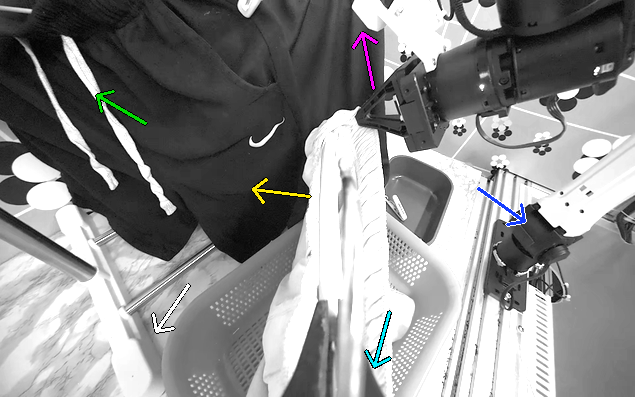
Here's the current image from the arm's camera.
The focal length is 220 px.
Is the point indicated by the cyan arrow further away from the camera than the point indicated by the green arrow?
no
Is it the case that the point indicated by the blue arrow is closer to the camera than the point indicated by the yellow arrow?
no
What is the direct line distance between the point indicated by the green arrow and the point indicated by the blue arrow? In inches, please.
25.7
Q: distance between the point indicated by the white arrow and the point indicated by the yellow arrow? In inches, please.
10.5
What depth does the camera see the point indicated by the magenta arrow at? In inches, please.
12.5
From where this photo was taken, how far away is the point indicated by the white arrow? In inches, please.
14.1
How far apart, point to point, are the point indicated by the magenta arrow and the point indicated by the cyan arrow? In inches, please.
14.0
